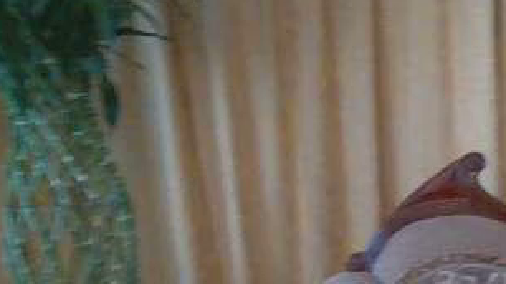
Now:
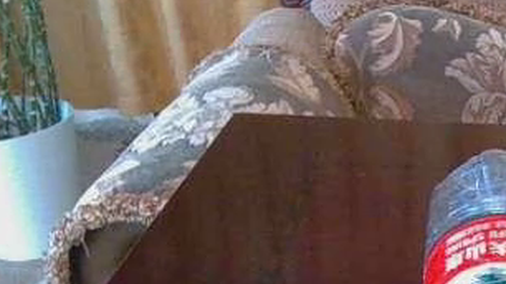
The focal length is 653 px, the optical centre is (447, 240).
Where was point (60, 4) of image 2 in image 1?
[146, 281]
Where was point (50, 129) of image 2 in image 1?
out of view
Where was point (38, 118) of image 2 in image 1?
out of view
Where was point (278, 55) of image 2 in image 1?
out of view
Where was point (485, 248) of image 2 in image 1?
out of view
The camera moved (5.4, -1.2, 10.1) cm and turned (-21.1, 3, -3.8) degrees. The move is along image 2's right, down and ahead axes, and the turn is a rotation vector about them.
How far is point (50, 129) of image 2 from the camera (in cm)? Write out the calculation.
Same point in image 1: out of view, so can't triangulate
Depth ≈ 158.2 cm
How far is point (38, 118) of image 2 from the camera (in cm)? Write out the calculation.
Same point in image 1: out of view, so can't triangulate
Depth ≈ 159.5 cm
